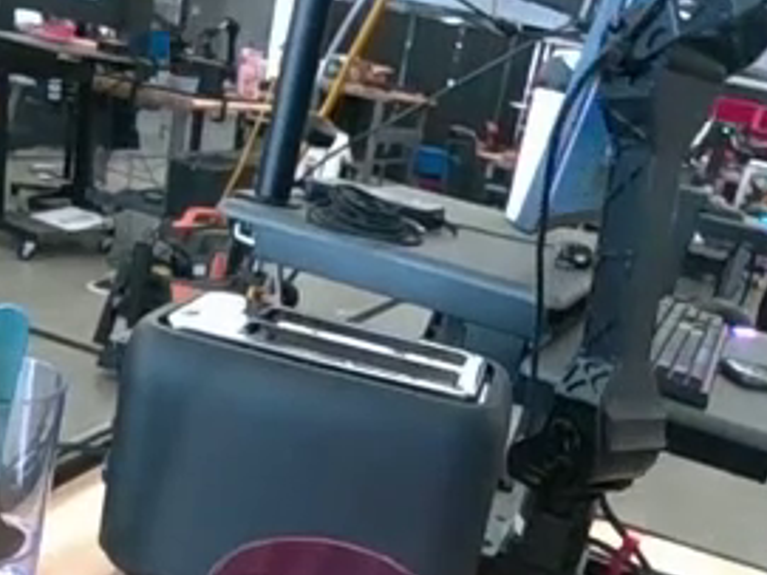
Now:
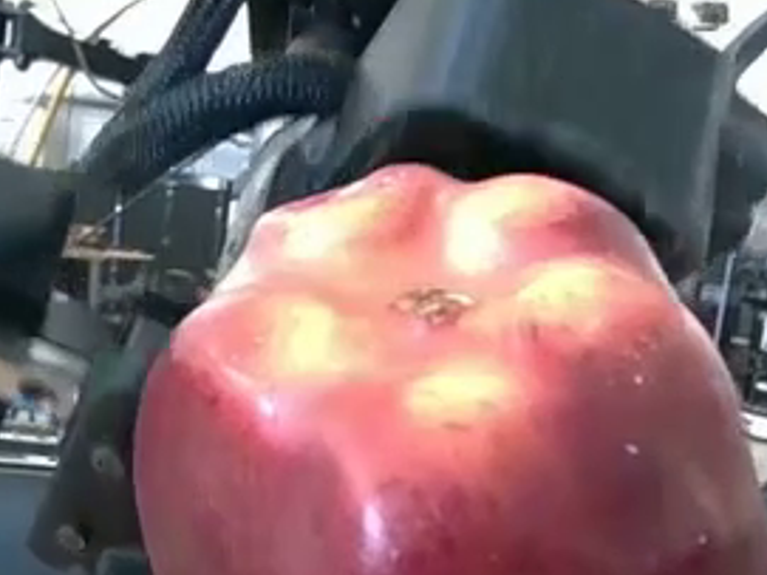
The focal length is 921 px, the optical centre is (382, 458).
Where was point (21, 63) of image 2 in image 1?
out of view
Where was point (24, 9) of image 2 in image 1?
out of view
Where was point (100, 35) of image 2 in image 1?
out of view
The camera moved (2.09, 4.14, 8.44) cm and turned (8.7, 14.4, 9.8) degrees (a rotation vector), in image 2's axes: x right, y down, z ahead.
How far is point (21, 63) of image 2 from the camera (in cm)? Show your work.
Same point in image 1: out of view, so can't triangulate
Depth ≈ 103.0 cm
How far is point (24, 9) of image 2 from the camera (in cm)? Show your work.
Same point in image 1: out of view, so can't triangulate
Depth ≈ 100.6 cm
